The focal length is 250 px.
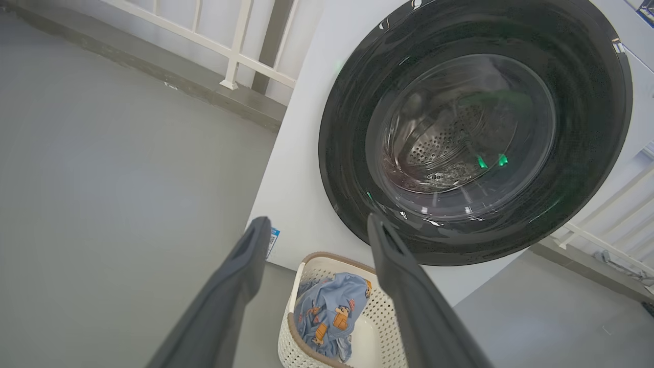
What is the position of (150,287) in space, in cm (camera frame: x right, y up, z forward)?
(-33.4, -20.8, 47.6)

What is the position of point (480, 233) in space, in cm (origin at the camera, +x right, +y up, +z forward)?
(30.3, -10.7, 49.0)

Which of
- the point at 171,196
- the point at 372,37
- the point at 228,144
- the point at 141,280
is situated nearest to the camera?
the point at 372,37

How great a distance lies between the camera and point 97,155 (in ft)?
2.169

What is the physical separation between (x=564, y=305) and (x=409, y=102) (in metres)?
1.366

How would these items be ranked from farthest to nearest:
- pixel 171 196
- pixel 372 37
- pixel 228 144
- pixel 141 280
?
pixel 228 144 > pixel 171 196 > pixel 141 280 > pixel 372 37

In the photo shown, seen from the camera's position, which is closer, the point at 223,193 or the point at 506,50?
the point at 506,50

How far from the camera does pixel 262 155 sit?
0.992 m

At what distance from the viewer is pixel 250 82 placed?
117.1 centimetres

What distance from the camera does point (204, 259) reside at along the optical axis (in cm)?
56.9

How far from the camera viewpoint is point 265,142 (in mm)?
1064

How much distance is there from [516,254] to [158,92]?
4.371ft

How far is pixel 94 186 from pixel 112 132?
0.246 metres

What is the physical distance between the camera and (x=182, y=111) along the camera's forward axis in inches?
39.20

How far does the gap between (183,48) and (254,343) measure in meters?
1.248

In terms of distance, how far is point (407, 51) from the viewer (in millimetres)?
344

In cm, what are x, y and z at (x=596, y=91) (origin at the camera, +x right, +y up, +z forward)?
(39.4, 12.8, 34.5)

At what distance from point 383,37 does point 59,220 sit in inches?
27.40

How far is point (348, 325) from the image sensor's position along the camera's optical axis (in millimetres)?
434

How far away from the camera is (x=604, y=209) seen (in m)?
1.310

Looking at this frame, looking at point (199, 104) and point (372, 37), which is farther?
point (199, 104)

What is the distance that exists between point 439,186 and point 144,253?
629 mm

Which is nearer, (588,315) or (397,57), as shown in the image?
(397,57)
